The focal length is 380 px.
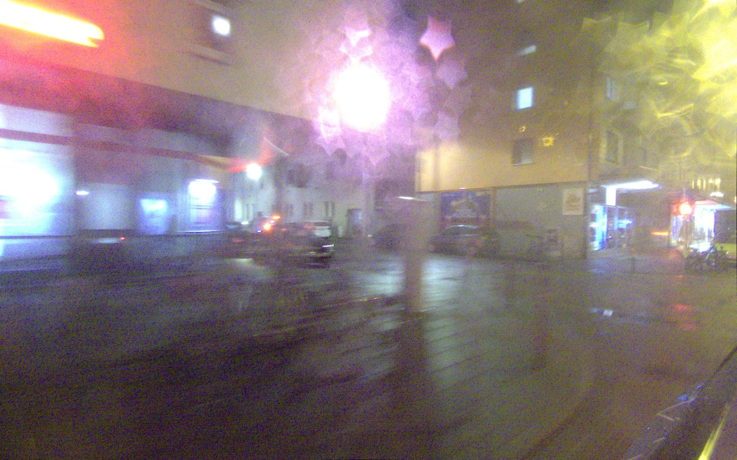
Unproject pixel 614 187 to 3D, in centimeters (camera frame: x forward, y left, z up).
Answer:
(1945, -1281, 189)

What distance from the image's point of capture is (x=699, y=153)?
29081 millimetres

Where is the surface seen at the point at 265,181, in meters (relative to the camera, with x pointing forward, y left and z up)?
(47.61, 12.33, 5.26)

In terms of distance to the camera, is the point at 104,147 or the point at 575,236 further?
the point at 575,236

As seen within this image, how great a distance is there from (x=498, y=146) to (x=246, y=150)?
14709 mm

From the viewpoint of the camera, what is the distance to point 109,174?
705cm

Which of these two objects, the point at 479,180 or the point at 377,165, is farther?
the point at 377,165

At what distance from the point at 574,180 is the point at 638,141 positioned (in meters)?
6.08

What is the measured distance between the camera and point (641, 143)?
20.9m

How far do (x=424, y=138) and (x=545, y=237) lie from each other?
16.3 metres

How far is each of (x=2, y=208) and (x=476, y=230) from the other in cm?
1643

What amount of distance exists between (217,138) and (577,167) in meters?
16.2

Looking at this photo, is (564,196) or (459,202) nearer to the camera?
(564,196)

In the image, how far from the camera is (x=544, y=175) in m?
19.1

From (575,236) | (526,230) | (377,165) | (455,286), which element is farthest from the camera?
(377,165)

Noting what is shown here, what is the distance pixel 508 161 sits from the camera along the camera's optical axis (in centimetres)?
2058

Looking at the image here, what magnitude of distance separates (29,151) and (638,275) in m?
15.4

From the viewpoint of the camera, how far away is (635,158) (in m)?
20.8

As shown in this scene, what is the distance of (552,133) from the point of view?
18.7 metres

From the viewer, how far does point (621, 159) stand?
18.8 meters

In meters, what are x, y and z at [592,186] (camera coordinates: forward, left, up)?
(17.64, -10.60, 1.72)

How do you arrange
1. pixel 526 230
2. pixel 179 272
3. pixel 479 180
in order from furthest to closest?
pixel 479 180 > pixel 526 230 > pixel 179 272

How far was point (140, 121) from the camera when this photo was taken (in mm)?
7243
